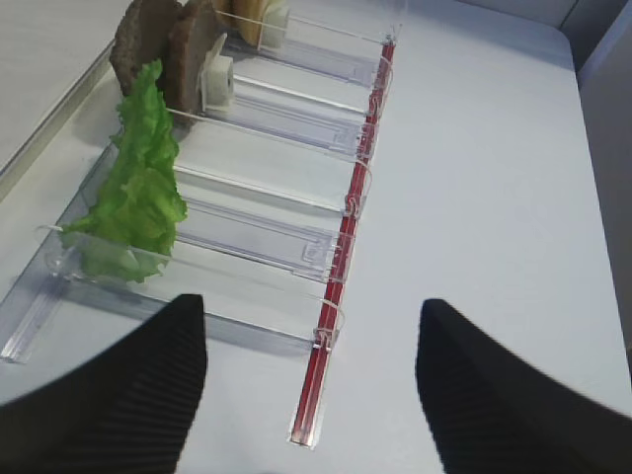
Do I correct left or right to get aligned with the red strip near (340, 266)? right
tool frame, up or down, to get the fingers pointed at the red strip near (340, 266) down
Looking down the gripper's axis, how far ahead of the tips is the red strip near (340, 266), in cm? 19.3 cm
